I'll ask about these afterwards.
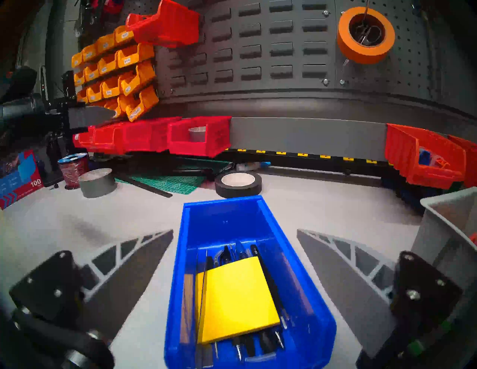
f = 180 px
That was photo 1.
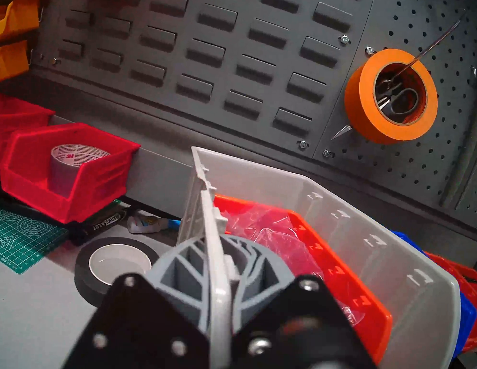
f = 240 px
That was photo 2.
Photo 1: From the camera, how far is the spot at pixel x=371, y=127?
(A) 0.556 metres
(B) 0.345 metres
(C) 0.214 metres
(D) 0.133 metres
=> B
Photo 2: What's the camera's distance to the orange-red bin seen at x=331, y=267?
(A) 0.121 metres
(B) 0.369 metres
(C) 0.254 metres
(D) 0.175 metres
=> D
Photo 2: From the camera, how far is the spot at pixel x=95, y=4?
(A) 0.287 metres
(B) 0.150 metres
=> A
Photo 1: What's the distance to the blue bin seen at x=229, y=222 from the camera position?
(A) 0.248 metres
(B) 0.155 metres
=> A
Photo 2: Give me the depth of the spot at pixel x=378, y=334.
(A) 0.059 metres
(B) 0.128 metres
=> B
